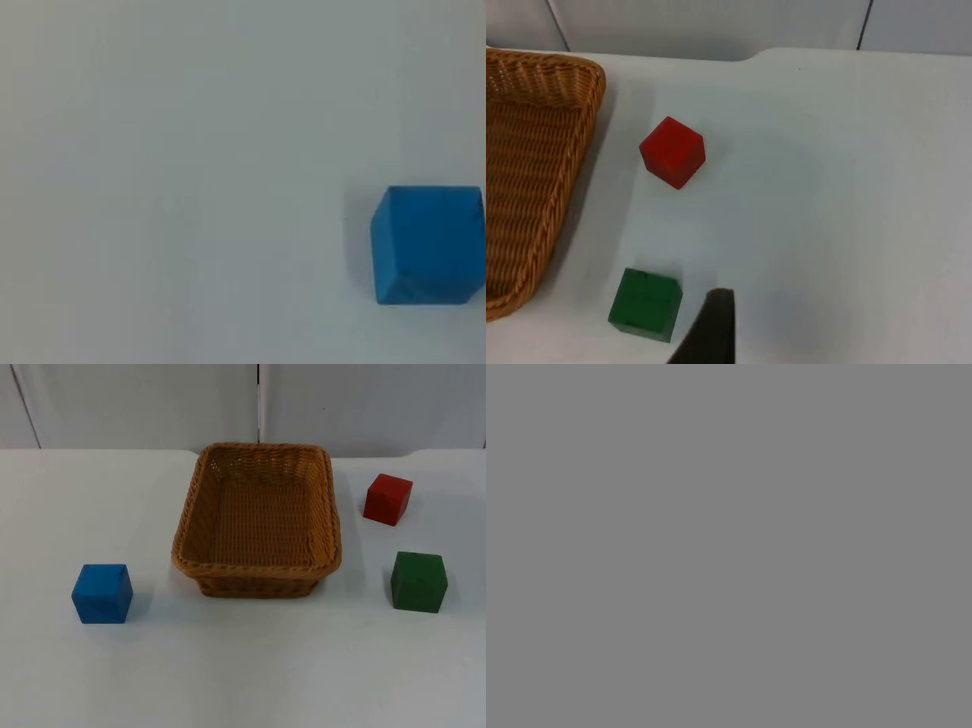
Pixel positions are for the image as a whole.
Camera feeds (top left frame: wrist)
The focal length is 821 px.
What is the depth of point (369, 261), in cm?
45.6
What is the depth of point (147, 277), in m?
0.440
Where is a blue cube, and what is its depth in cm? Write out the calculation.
Location: (431, 245)
Opposite edges: (431, 187), (431, 304)
Apparent size = 304 - 187 = 117 px
True size ~ 6.3 cm
Depth = focal length * true size / apparent size = 821 * 6.3 / 117 = 44.2 cm
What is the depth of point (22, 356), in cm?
41.6
